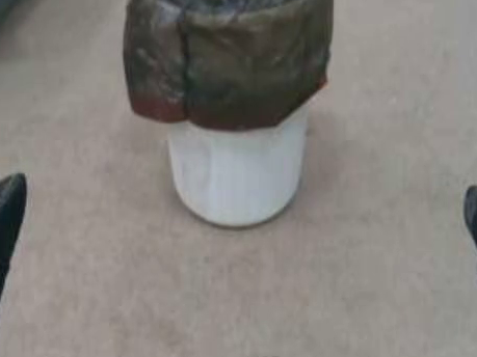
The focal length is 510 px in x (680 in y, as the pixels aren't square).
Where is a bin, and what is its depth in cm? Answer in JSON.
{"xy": [232, 75], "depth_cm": 58.4}
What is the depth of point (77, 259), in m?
0.692
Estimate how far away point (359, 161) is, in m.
0.794
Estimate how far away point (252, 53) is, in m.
0.570
